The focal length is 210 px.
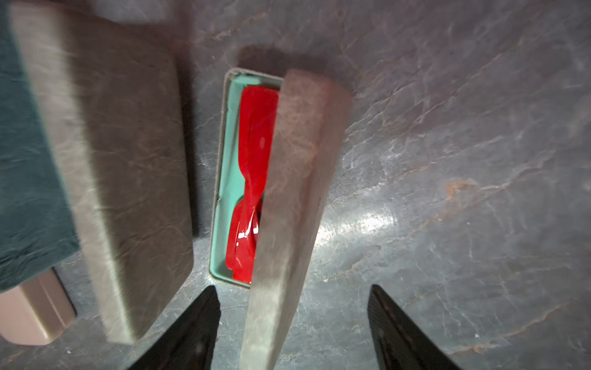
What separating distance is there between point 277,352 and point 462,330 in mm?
179

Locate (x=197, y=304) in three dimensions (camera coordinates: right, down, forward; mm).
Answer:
(-37, 44, 80)

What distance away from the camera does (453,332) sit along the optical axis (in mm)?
187

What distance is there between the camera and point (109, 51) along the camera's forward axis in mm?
92

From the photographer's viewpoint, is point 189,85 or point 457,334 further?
point 457,334

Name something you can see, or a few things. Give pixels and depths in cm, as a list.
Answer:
- lid (288, 208): 8.3 cm

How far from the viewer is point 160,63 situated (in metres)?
0.121

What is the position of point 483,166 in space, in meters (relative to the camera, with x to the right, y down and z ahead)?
(0.134, -0.010, 0.144)

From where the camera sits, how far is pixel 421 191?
0.155 m

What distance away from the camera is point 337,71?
140 mm

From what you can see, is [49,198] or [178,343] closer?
[178,343]

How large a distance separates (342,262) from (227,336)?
6.18 inches

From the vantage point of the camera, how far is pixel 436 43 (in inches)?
5.03

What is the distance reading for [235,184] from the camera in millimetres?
171

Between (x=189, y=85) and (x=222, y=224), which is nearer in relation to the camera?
(x=189, y=85)

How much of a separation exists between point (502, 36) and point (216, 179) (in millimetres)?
207

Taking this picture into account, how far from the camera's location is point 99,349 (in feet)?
0.883

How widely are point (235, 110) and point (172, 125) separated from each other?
4.4cm
